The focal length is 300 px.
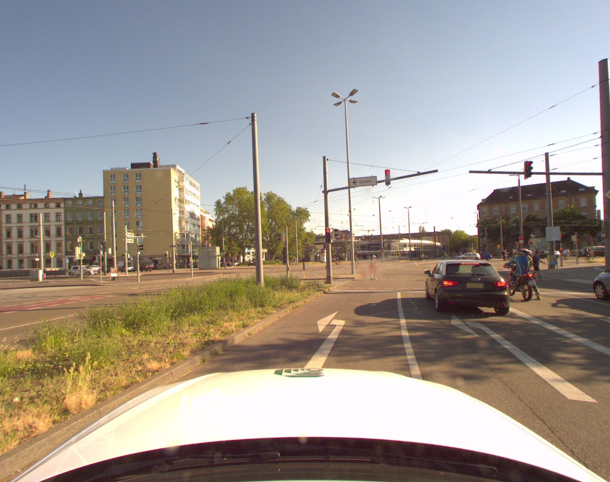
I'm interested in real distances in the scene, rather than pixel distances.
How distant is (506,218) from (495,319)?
84006 millimetres

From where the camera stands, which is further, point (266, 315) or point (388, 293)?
point (388, 293)

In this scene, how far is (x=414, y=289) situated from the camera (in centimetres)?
1385

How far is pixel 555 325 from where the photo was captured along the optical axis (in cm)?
657

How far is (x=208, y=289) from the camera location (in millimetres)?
8864

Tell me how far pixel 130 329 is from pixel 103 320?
22.7 inches

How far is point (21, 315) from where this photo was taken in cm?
924

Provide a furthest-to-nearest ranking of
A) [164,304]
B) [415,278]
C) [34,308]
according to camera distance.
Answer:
[415,278] → [34,308] → [164,304]

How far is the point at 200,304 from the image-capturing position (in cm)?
773

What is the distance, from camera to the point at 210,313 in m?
7.83

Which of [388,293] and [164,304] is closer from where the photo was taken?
[164,304]

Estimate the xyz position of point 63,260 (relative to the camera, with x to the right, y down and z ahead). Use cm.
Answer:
(-5475, 445, 6600)

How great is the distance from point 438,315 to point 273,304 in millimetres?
4511

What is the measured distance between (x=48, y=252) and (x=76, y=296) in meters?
69.5

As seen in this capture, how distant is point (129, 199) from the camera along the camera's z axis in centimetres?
6699

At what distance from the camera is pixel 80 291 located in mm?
17897

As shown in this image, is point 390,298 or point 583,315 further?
point 390,298

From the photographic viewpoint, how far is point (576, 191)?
263 feet

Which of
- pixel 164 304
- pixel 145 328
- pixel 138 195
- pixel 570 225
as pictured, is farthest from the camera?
pixel 570 225

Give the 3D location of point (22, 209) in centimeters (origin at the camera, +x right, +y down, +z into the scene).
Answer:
(-6409, -700, 6629)

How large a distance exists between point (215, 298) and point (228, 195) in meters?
71.8

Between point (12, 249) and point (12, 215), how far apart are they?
306 inches

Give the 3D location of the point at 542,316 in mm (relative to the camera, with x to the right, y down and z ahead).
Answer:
(5792, 1850, 7510)
